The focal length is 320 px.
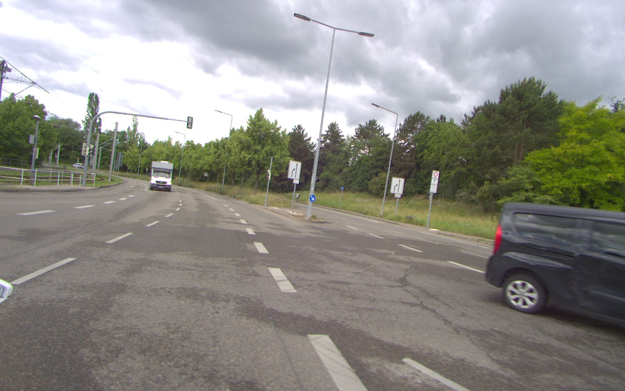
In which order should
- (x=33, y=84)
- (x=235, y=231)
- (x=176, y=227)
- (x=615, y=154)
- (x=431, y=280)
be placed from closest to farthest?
(x=431, y=280) < (x=176, y=227) < (x=235, y=231) < (x=33, y=84) < (x=615, y=154)

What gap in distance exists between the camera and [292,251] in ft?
28.7

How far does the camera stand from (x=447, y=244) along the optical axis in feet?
51.6

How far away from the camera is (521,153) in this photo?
36.7 metres

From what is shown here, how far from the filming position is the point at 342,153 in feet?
237

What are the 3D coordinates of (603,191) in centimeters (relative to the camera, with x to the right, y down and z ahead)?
(2639, -116, 2927)

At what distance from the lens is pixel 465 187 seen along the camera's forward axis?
43809mm

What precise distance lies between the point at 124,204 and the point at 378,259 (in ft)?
42.9

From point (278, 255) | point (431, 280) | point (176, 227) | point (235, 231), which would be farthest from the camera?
point (235, 231)

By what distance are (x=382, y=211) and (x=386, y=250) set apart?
24634 mm

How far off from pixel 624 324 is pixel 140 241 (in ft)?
29.7

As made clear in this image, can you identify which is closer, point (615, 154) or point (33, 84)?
point (33, 84)

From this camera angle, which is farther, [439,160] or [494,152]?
[439,160]

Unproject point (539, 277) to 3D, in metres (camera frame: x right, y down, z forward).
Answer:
(3.75, 1.17, 5.33)

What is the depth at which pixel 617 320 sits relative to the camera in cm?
469

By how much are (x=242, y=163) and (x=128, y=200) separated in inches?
734

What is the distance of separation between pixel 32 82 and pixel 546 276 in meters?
32.1

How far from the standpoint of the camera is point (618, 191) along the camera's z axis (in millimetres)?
29514

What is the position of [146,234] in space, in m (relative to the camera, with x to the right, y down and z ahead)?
(-4.45, 0.77, 8.54)

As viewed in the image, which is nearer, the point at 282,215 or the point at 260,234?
the point at 260,234

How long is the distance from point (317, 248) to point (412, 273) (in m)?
3.06

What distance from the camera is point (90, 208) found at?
1259 centimetres

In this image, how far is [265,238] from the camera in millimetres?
10463
